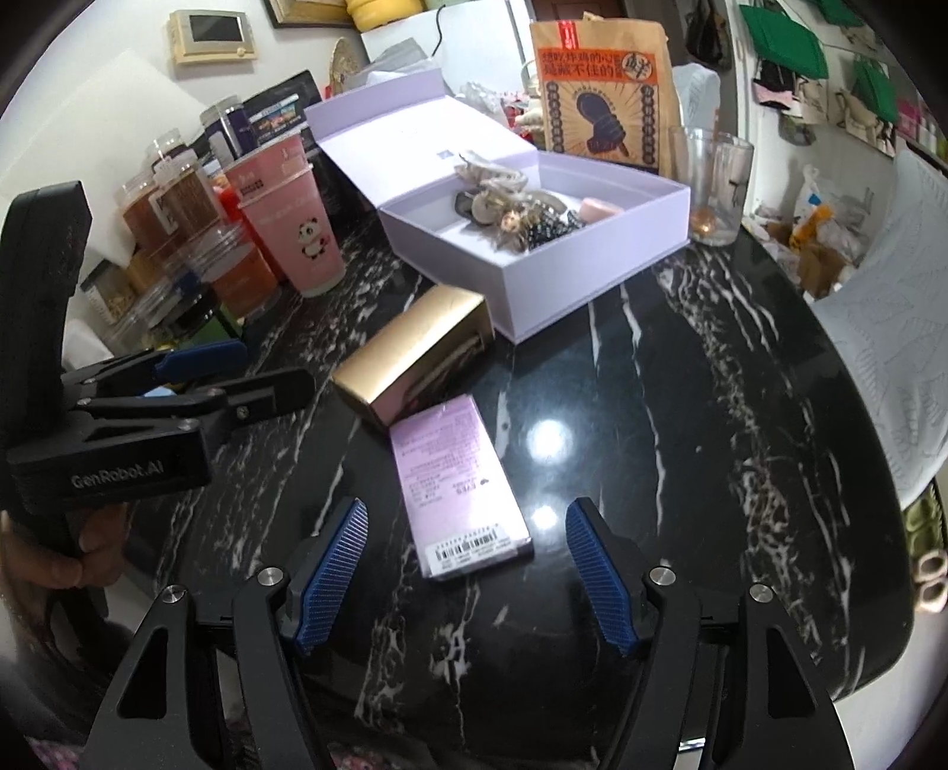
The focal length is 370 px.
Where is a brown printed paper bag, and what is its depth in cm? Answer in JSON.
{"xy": [591, 102], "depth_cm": 28.9}
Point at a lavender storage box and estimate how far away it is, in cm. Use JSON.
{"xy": [400, 137], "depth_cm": 38.1}
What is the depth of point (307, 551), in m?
0.09
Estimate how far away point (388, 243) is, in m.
0.41
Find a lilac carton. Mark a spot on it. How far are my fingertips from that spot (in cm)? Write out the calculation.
Where the fingertips would meet: at (470, 504), depth ≈ 12.9 cm
Lilac carton: at (466, 517), depth ≈ 15.8 cm
Forward = object depth - fingertip depth = 15.8 - 12.9 = 2.9 cm
Right of the fingertips ≈ -0.2 cm
Down from the fingertips ≈ 1.4 cm
Straight-line distance = √(forward² + right² + down²) = √(2.9² + (-0.2)² + 1.4²) = 3.2 cm
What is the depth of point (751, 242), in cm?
26.8
